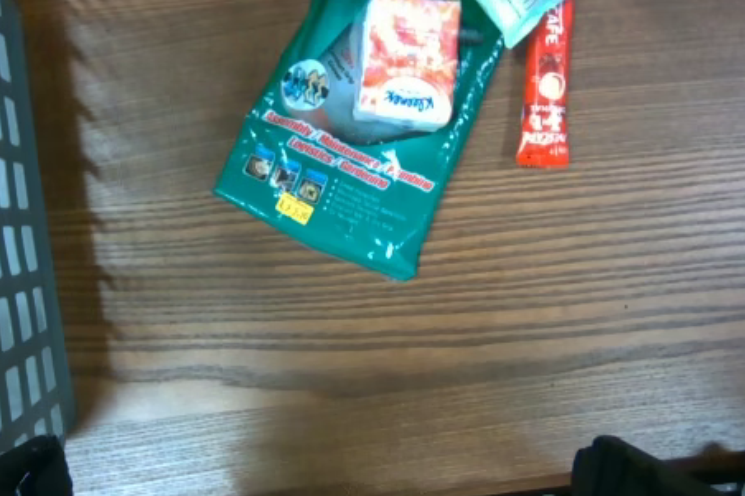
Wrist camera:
Q1. Is this statement true or false: the pale green packet located at <520, 7> is not to the left of the green package?
A1. True.

Q2. Suppose the pale green packet located at <520, 7> stays put and the green package gets nudged toward it. Seen from the camera, does the green package slide right or left?
A2. Right.

Q3. Suppose the image is a map with north at the top. Is the green package north of the pale green packet located at <520, 7>?
A3. No.

